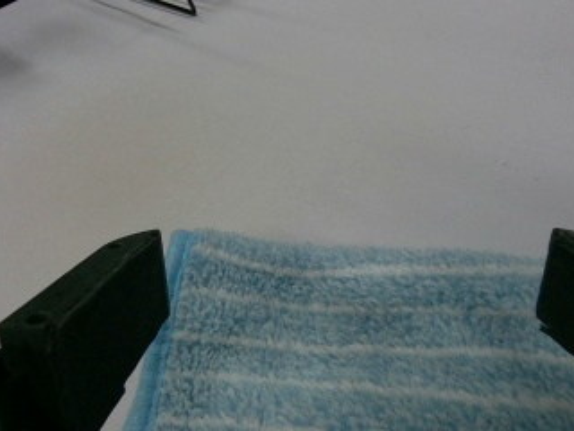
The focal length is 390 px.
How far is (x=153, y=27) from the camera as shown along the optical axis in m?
0.373

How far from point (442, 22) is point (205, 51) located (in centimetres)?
18.1

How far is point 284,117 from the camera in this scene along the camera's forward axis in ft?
0.781

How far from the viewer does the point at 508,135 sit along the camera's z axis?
184 millimetres

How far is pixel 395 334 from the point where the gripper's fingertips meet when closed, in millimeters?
51

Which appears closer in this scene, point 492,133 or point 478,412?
point 478,412

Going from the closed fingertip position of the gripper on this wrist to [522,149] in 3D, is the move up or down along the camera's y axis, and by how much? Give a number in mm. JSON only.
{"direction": "up", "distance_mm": 38}

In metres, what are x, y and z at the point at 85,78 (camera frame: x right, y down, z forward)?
(-0.171, -0.117, 0.342)

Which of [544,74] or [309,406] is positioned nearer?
[309,406]

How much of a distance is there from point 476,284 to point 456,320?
1.7 centimetres

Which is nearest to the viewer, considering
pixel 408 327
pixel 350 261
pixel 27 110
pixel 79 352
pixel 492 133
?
pixel 79 352

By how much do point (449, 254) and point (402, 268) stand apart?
0.066 feet

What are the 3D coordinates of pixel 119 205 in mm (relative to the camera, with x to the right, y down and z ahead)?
(-94, -6, 227)

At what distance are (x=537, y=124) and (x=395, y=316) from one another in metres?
0.125

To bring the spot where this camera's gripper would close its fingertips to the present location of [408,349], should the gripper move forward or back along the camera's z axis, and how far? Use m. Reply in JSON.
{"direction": "forward", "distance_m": 0.022}

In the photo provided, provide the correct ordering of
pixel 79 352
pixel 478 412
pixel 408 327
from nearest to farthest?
pixel 79 352 < pixel 478 412 < pixel 408 327

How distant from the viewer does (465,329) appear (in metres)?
0.134

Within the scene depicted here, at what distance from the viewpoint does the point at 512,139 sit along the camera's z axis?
18.3 centimetres

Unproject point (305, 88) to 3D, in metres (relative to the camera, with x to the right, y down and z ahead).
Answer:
(0.013, -0.081, 0.251)

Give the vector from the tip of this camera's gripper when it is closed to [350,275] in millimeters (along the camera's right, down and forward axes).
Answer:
(9, 18, 46)

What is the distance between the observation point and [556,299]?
0.258 feet

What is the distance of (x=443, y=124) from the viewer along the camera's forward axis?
0.200m

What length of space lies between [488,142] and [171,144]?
184mm

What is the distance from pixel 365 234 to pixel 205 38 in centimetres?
24.5

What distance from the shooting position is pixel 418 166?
0.616ft

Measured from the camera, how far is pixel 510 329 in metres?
0.128

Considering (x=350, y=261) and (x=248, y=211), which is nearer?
(x=350, y=261)
